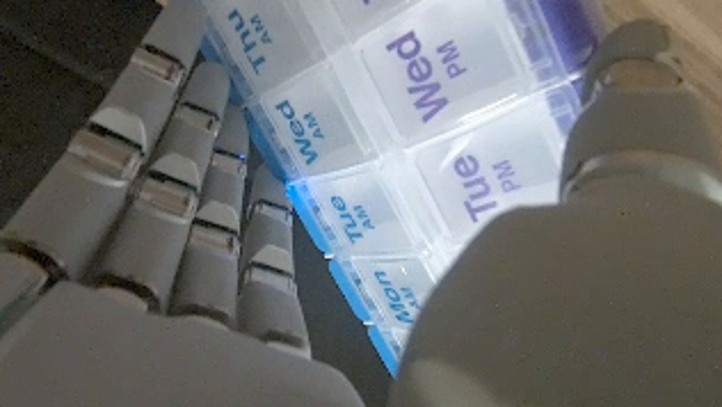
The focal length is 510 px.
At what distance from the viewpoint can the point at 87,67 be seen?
18.16 inches

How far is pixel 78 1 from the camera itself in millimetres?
462

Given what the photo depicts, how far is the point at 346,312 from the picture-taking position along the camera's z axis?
0.545m

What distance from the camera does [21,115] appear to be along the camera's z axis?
17.12 inches

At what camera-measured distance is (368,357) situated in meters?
0.551

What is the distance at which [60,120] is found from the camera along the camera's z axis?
448mm

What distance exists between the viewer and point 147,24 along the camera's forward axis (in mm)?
486

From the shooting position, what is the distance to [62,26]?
0.455 metres

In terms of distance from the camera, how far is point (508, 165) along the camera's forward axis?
0.131m
